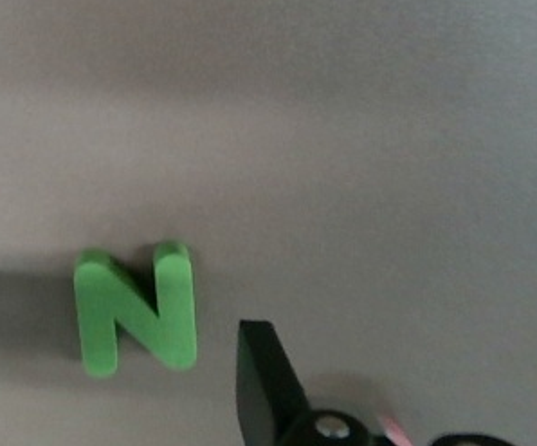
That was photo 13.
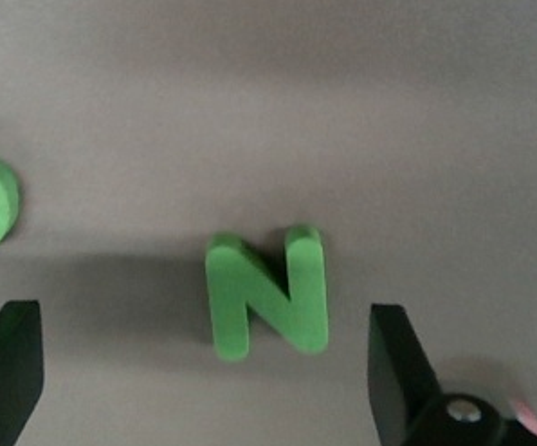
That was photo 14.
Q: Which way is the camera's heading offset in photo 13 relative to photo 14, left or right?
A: right
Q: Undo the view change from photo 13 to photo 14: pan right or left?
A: right
